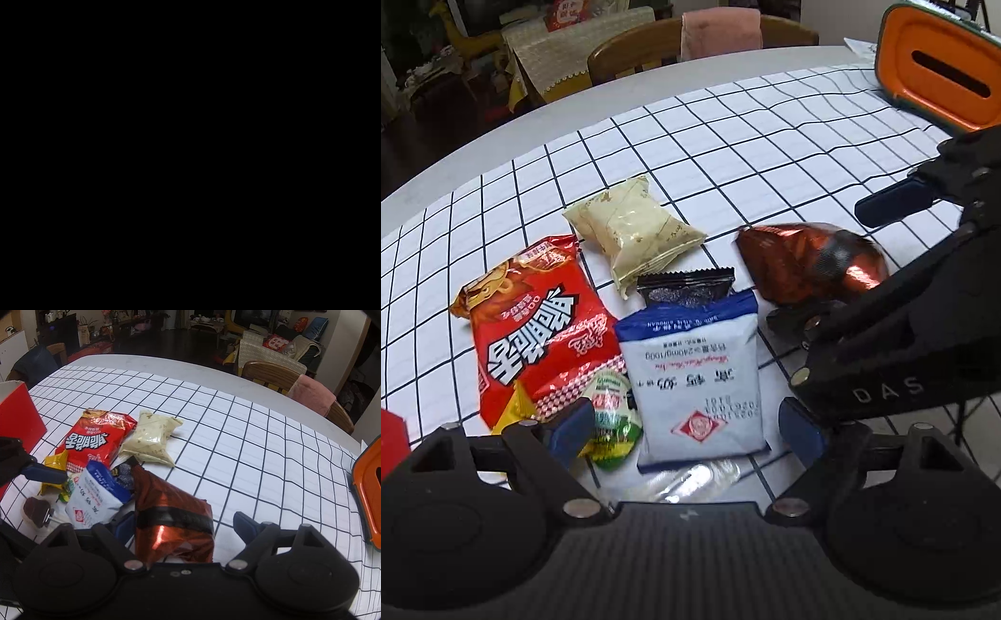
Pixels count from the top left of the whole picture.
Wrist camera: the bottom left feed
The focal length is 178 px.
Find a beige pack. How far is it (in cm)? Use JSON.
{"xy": [150, 439], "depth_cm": 20.0}
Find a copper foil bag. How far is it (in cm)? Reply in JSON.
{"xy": [171, 512], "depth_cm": 12.1}
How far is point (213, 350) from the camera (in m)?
2.476
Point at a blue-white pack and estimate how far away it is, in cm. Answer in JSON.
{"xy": [95, 496], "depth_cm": 15.0}
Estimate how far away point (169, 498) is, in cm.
12.2
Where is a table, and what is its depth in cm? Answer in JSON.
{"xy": [167, 365], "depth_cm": 40.6}
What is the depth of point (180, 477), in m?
0.221
